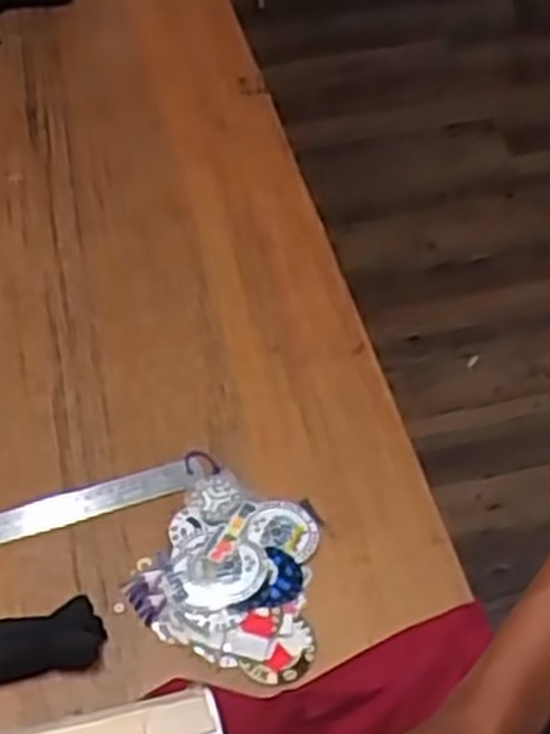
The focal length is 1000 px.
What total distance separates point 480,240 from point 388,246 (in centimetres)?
20.4

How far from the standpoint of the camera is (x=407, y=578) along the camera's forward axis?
809 millimetres

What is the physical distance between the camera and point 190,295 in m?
0.984

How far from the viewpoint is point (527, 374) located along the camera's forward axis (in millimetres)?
1948

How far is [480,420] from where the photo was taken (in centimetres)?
188.5

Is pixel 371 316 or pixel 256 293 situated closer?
pixel 256 293

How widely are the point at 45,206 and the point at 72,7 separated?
1.111ft

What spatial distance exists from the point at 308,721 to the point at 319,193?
161.9cm

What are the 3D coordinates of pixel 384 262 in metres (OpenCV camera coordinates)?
(0.228, -0.215, 2.116)

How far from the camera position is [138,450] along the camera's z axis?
2.883ft

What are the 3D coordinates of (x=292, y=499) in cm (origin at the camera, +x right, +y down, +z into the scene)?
(1.5, 11.4, 85.0)

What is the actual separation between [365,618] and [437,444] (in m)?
1.080

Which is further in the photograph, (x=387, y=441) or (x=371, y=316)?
(x=371, y=316)

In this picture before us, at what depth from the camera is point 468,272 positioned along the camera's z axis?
6.951 ft

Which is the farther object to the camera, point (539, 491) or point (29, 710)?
point (539, 491)

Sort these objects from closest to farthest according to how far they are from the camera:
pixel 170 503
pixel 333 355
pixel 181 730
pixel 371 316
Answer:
pixel 181 730 → pixel 170 503 → pixel 333 355 → pixel 371 316

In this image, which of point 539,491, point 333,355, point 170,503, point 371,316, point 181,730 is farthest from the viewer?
point 371,316

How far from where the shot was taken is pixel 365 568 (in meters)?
0.814

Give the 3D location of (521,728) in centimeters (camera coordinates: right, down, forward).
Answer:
(10.3, 15.1, 40.1)

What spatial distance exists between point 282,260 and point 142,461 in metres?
0.274

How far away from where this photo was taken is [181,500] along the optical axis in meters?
0.844

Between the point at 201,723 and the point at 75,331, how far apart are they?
48.1 centimetres

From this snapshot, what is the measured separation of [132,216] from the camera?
1057 millimetres
